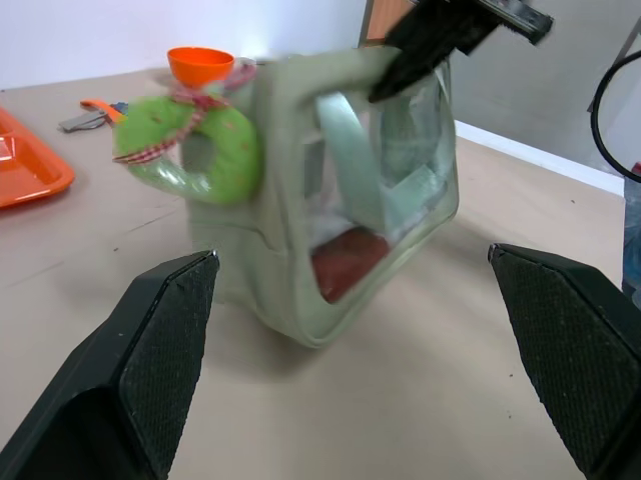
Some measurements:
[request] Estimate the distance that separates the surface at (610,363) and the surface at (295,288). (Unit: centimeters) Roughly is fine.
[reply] 17 cm.
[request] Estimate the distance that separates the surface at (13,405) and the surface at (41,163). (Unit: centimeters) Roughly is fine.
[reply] 26 cm.
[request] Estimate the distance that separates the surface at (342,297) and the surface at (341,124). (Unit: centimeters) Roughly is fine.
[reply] 11 cm.
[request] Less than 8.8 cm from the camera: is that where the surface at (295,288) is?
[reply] Nope.
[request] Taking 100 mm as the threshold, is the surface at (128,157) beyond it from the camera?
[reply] Yep.
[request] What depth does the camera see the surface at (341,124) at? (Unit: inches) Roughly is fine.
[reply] 9 in.
